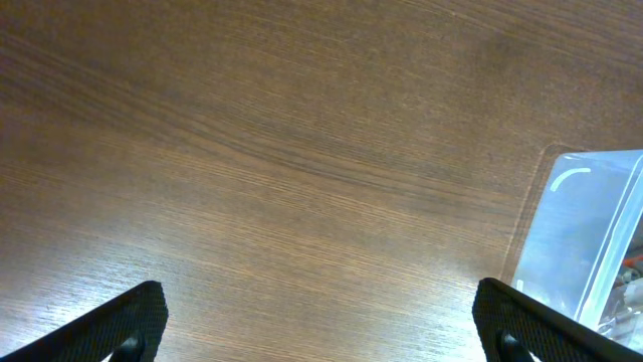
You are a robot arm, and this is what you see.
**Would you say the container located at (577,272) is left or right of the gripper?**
To bring the tool in line with the container located at (577,272), nudge it right.

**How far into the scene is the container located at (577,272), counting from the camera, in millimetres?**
The distance between the lens and the container located at (577,272) is 316 millimetres.

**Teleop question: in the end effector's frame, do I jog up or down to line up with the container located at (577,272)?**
To aim directly at the container located at (577,272), the end effector must shift, in its own frame, down.

